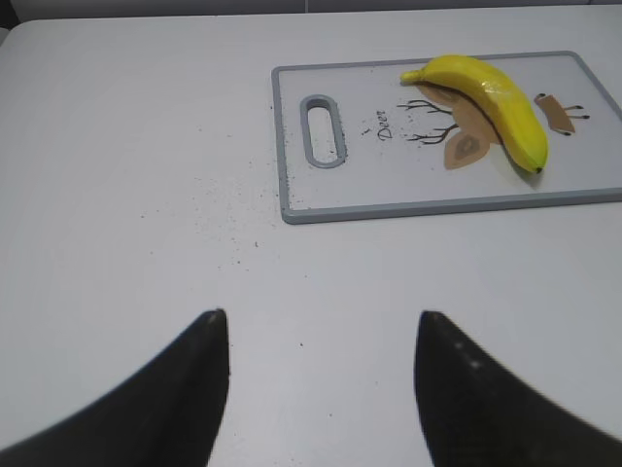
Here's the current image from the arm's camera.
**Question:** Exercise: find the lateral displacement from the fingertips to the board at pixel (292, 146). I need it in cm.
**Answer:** About 2.5 cm left, I think.

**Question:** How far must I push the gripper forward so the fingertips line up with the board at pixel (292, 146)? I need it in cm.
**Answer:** That'd be 37.1 cm.

